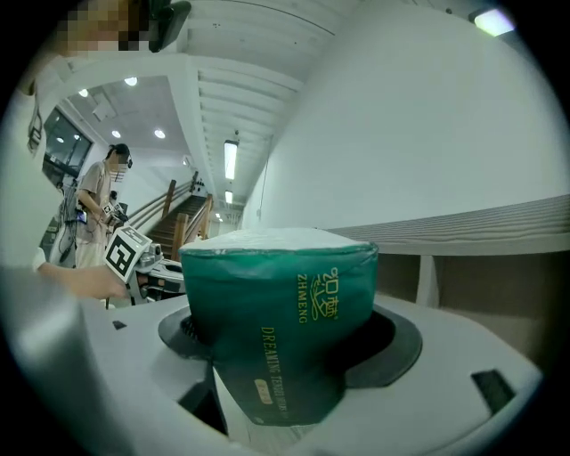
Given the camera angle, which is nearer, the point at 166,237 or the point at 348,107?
the point at 348,107

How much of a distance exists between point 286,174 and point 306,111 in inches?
19.44

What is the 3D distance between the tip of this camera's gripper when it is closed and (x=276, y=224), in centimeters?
94.7

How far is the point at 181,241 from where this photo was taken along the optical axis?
81.22 inches

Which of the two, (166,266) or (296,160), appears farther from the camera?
(296,160)

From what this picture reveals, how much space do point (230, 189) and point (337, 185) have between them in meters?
4.371

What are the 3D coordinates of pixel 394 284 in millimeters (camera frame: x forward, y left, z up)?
(219, -226, -121)

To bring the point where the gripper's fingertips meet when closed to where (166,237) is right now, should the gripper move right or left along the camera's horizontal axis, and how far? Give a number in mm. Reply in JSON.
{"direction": "left", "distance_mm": 3194}

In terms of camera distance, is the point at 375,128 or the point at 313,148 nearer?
the point at 375,128

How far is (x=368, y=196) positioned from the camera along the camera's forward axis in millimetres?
324

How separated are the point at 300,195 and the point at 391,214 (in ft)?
1.685

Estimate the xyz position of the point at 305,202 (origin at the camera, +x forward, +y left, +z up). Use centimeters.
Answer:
(66.5, -10.0, 11.8)

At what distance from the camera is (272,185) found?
134.0 cm

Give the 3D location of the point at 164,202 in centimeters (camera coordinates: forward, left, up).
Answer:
(351.2, 396.7, 77.4)

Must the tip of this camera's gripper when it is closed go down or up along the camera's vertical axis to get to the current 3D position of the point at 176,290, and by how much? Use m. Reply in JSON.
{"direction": "down", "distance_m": 0.063}

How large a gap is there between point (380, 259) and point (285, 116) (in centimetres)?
174.4

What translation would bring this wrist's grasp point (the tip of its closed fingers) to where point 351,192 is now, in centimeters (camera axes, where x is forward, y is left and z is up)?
(27.9, -21.2, 15.6)

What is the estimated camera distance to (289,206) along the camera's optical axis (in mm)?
847

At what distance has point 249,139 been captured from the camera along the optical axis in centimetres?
200.8

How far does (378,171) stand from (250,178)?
347.4 centimetres

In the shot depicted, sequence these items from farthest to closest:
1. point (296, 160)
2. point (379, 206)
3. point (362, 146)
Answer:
1. point (296, 160)
2. point (362, 146)
3. point (379, 206)

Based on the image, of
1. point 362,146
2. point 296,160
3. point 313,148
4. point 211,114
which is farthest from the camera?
point 211,114

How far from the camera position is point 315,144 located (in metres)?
0.634

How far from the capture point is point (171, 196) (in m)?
3.807

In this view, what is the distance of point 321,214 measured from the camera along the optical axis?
0.518 meters

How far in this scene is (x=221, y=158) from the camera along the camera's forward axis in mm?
2594

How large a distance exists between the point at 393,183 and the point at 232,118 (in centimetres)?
222.9
